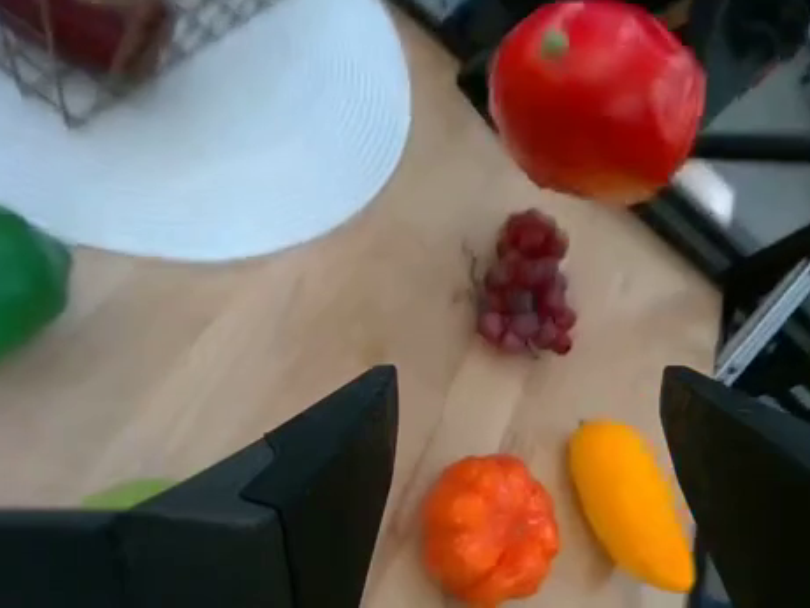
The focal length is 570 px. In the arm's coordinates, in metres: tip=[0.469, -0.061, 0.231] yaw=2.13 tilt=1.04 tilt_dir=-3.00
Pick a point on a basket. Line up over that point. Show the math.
Basket: at (81, 36)
Spot straight below the gripper: (228, 545)
Offset right in the image ≈ -0.131 m
Offset up in the image ≈ 0.214 m
Image right, in the arm's axes = (cos(yaw), sin(yaw)) = (cos(2.13), sin(2.13)) = (-0.531, 0.848)
Image up, in the arm's axes = (-sin(yaw), cos(yaw)) = (-0.848, -0.531)
Move = offset right × image right + offset up × image up = -0.131 × (-0.531, 0.848) + 0.214 × (-0.848, -0.531) = (-0.112, -0.225) m
Goal = tip + move = (0.469, -0.061) + (-0.112, -0.225) = (0.357, -0.286) m
Distance to move = √((-0.112)² + (-0.225)²) = 0.251 m
Already lined up (within 0.02 m)? 0.251 ≥ 0.02, so no
